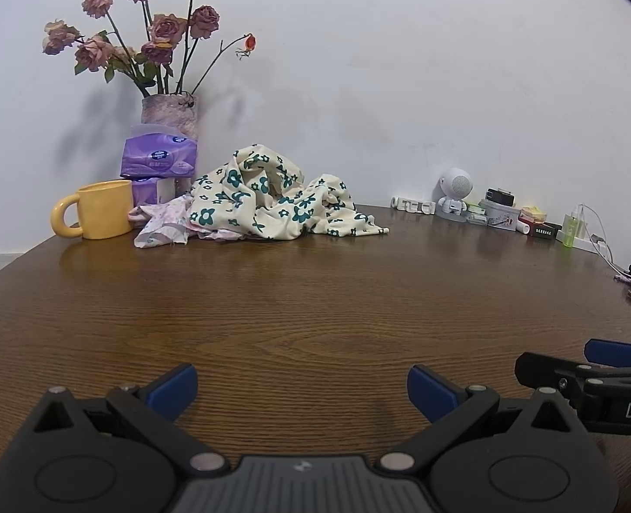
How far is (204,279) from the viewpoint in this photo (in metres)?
0.31

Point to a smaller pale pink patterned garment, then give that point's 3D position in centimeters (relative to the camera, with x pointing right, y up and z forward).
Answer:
(163,224), at (-19.9, 4.6, 39.2)

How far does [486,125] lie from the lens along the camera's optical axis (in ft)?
2.49

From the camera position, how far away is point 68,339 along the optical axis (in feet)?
0.62

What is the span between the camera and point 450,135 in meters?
0.77

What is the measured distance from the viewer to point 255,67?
0.67 meters

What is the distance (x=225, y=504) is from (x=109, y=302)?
0.27 meters

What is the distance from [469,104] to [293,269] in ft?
2.38

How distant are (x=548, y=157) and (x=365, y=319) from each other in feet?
3.15

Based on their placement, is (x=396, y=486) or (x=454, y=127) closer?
(x=396, y=486)

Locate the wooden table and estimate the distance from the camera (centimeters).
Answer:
[304,307], 27.8 centimeters

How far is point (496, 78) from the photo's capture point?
0.71 meters

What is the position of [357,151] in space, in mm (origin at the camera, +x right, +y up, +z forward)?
(102, 258, 761)

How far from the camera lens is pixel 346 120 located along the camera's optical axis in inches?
28.85

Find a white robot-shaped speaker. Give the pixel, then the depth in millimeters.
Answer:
(454,191), 751 millimeters

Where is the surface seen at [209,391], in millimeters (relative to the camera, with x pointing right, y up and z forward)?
(-62, -77, 169)

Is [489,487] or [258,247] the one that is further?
[258,247]

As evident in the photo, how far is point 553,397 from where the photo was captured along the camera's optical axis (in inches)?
2.87

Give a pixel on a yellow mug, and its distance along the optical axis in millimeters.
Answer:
(97, 211), 397 millimeters

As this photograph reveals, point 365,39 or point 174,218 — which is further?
point 365,39

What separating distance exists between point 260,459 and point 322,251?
1.206 ft
